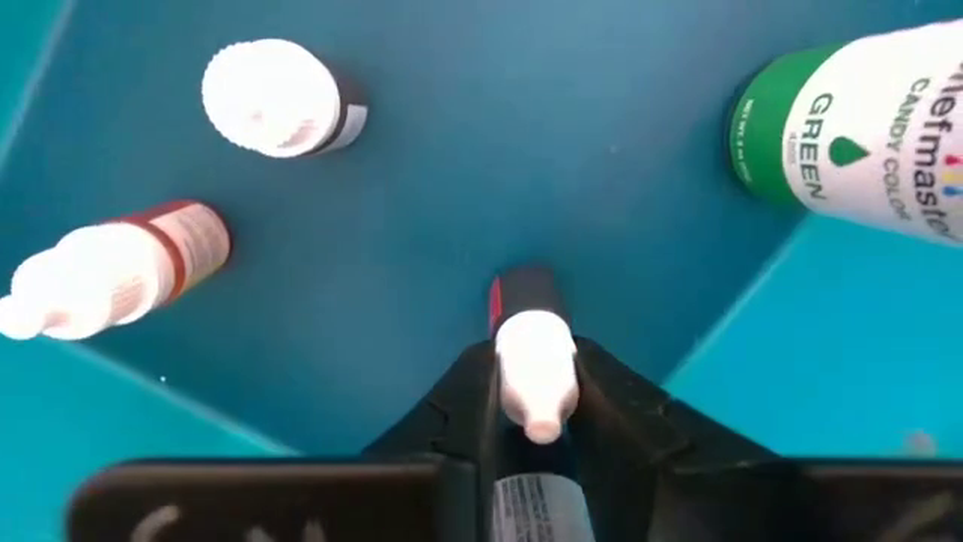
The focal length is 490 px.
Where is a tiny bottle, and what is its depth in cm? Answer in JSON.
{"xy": [128, 262], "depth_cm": 8.2}
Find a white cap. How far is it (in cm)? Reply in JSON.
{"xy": [533, 339], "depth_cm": 9.0}
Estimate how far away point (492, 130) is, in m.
0.11
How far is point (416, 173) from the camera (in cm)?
10.9
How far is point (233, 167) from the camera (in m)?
0.11
